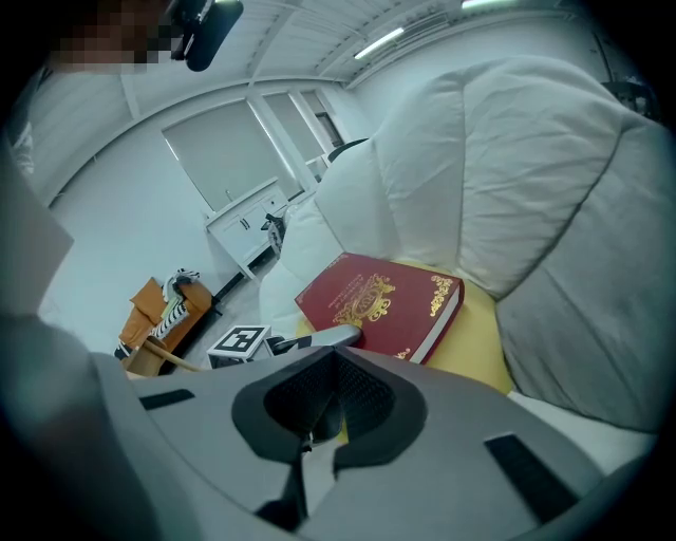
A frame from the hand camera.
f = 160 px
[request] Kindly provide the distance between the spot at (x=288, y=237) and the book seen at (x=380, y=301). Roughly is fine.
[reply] Around 377 mm
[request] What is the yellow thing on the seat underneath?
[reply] The red book
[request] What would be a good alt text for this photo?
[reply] A gripper's-eye view of an ornate hardcover lying on a cushioned white seat in a bright room.
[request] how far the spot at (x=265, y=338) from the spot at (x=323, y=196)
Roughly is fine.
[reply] Around 423 mm
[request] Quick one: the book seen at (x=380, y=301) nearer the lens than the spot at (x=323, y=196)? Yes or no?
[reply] Yes
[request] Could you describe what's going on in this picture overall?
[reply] A wide, fisheye view looks past a grey gripper with dark jaws toward a pale, padded seat where a red book with gold decoration rests on something yellow. Behind it is a bright room with white walls, strip lights on the ceiling, a white cabinet and an orange-brown chair with striped fabric on it.
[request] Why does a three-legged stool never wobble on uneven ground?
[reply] Any three points that aren't in a line define a single plane, so all three feet can touch the ground at once.
